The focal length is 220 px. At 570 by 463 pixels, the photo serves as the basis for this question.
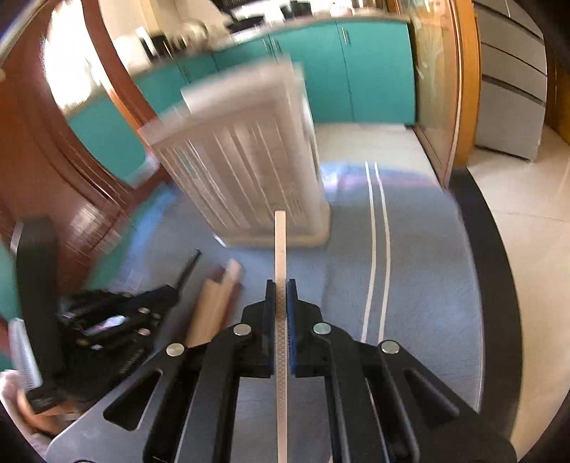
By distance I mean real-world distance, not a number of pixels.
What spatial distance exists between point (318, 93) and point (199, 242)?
1.34 metres

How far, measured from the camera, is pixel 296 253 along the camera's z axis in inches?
8.91

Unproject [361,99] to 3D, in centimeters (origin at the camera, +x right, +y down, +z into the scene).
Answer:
(50.7, -84.3, 114.9)

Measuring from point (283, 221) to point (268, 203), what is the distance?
0.196 feet

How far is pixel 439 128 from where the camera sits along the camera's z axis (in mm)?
746

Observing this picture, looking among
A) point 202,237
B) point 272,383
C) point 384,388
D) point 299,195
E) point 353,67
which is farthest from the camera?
point 353,67

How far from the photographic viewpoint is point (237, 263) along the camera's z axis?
0.788ft

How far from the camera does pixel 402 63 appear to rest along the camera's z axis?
86.1 cm

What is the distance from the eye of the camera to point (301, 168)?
168 millimetres

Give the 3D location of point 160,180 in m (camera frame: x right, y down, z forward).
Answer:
(-0.183, -0.077, 0.290)

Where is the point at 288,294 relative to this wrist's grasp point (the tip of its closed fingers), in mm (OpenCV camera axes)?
(3, -4, -19)

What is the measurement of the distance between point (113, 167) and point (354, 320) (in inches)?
14.41

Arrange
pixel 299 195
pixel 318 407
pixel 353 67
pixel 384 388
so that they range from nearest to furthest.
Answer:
pixel 384 388, pixel 318 407, pixel 299 195, pixel 353 67

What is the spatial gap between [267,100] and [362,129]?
4.742 feet

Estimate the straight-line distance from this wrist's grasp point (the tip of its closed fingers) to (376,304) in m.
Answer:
0.09

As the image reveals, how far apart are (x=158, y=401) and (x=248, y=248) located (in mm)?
214

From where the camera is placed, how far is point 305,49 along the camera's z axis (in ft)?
3.21

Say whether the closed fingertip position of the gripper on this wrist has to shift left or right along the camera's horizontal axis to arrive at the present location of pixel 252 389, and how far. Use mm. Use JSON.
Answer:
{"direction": "left", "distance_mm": 25}

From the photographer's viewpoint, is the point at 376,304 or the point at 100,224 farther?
the point at 100,224

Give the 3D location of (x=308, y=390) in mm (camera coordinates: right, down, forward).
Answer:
(20, 118, 131)

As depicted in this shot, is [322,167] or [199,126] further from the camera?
[322,167]

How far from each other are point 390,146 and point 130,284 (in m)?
1.35

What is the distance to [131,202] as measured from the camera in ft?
0.82

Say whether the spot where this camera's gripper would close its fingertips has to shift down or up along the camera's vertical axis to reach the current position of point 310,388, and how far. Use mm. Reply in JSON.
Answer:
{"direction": "down", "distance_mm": 81}

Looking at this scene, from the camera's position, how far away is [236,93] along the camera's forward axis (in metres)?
0.12

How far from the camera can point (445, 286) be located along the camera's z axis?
0.14 meters

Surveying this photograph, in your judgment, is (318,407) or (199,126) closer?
(318,407)
